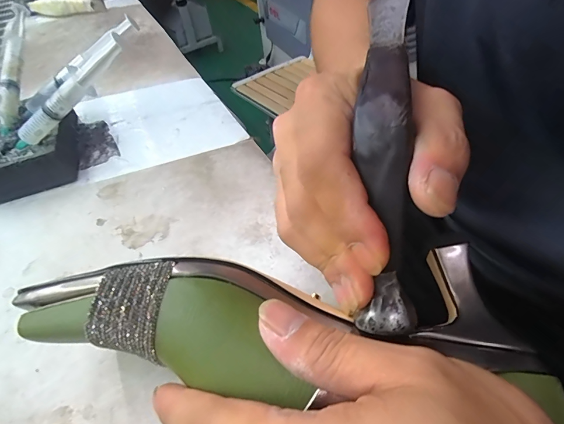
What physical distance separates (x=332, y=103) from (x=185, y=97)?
0.323 meters

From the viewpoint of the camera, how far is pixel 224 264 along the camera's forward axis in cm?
16.3

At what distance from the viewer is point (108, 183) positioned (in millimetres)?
328

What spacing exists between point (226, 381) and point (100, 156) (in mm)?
299

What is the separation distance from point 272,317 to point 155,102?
0.366 m

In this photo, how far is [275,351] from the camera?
0.129m

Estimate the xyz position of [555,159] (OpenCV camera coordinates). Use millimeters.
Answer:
(178, -33, 224)

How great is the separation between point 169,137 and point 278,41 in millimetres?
1570

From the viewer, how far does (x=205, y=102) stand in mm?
424

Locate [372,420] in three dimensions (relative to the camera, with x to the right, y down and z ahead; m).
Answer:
(0.025, 0.057, 0.094)

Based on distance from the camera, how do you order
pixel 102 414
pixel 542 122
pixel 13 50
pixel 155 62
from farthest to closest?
pixel 155 62 → pixel 13 50 → pixel 542 122 → pixel 102 414

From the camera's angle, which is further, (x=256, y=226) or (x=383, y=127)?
(x=256, y=226)

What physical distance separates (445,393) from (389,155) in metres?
0.085

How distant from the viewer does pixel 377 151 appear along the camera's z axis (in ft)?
0.463

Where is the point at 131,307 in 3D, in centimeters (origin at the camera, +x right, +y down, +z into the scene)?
(-6.2, 3.9, 14.5)

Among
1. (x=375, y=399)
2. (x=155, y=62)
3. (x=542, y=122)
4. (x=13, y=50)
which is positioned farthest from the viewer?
(x=155, y=62)

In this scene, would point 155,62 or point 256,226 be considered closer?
point 256,226

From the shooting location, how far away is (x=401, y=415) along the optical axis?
0.093 meters

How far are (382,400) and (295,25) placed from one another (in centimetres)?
171.0

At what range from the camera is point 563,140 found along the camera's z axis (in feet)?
0.708

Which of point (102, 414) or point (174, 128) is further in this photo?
point (174, 128)

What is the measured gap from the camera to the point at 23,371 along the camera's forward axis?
0.685 feet

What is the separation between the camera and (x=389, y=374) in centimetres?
10.8
